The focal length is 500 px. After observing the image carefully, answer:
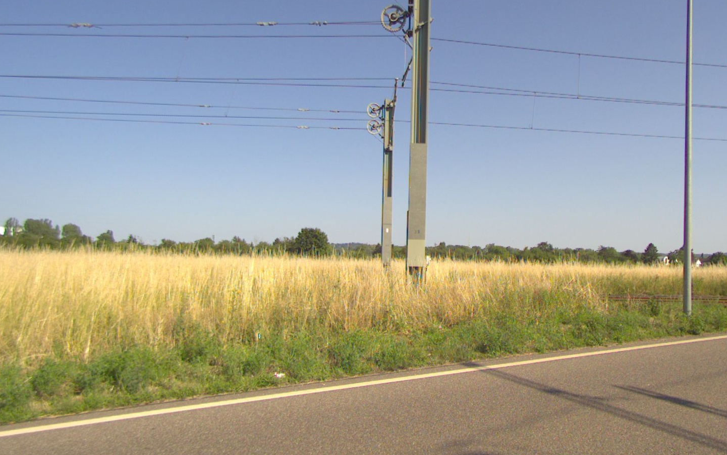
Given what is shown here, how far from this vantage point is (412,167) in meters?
10.5

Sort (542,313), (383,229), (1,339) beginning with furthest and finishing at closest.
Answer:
1. (383,229)
2. (542,313)
3. (1,339)

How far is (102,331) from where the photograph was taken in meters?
6.49

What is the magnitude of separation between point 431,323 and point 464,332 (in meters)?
1.05

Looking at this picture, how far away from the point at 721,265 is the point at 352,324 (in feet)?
64.5

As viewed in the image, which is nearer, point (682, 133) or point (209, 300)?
point (209, 300)

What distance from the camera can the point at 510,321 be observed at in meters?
8.51

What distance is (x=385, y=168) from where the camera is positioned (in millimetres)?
19801

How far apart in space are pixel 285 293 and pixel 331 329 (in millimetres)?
977

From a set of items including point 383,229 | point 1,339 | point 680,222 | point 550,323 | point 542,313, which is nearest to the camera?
point 1,339

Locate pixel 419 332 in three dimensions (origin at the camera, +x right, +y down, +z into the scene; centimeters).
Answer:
(89, 159, 775)

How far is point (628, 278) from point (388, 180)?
10341 mm

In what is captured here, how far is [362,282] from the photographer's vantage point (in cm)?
936

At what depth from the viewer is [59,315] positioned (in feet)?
21.9

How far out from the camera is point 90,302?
21.6ft

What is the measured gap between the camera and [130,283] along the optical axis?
24.7 ft

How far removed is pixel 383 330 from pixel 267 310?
1797mm

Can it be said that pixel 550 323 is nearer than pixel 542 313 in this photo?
Yes

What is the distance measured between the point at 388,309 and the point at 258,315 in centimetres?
209

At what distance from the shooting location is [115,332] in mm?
6459

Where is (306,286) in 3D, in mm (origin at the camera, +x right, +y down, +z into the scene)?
(-1042, 1037, 9219)

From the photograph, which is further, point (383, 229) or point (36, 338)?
point (383, 229)

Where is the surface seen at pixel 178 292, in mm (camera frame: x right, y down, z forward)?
(-2994, 1024, 8244)
